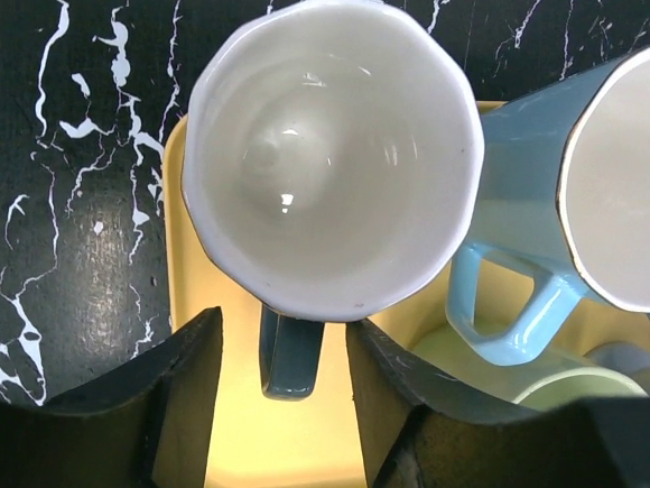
Q1. From the camera's view, is the mug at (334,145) positioned to the right of the gripper? Answer yes or no.
A1. yes

Q2. Which way, closer to the camera or farther from it, must the yellow tray at (282,458) be carried to arrive at the mug?
A2. closer

Q3. If the robot picked up the yellow tray at (282,458), which way would it have to carry it in the image to reach the mug, down or up?
A3. up

